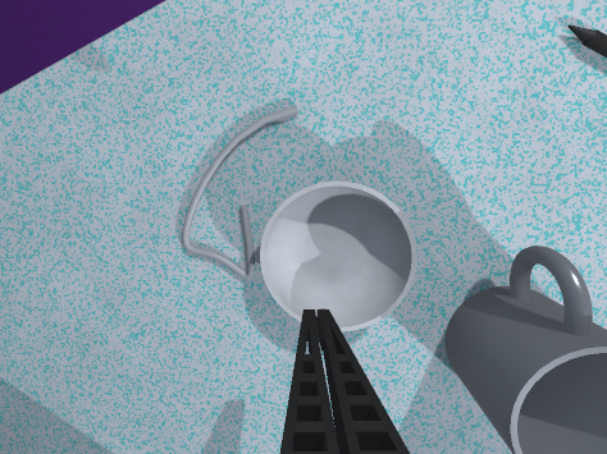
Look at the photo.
The mug lies roughly 19.3 centimetres from the fingertips.
To bring the tool in line with the bowl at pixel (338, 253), nudge it right.
Relative to the gripper, pixel (228, 334) is on the left.
In gripper coordinates, the vertical delta from the gripper's pointing axis to pixel (228, 334) is 9.5 centimetres down.
